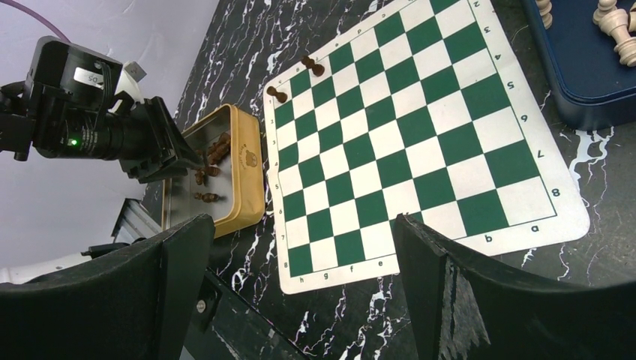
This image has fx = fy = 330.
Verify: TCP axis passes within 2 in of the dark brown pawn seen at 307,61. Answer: No
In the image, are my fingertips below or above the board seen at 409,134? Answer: Below
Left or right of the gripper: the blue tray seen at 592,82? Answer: right
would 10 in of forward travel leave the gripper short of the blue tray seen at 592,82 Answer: No
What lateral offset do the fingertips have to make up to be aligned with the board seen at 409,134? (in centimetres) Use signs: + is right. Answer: +11.3
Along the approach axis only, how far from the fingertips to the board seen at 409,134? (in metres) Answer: 0.193
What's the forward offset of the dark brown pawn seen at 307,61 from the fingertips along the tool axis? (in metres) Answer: 0.333
